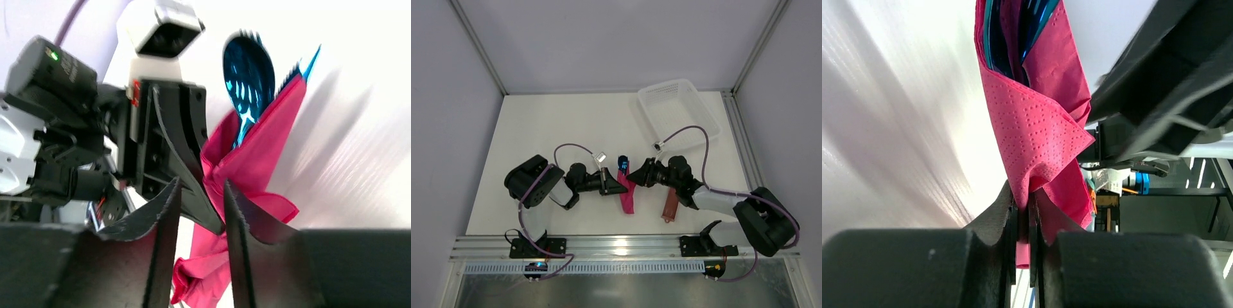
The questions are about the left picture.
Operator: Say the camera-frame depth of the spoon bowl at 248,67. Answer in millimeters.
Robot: Its depth is about 141 millimeters.
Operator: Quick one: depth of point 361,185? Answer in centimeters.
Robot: Point 361,185 sits about 18.0 centimeters away.
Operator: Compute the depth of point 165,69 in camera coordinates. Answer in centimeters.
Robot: 20.8 centimeters, roughly.
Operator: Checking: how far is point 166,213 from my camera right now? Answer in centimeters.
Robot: Estimated at 9.2 centimeters.
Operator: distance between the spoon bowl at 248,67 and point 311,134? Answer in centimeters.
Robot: Just about 10.5 centimeters.
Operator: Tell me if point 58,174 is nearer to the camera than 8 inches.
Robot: no
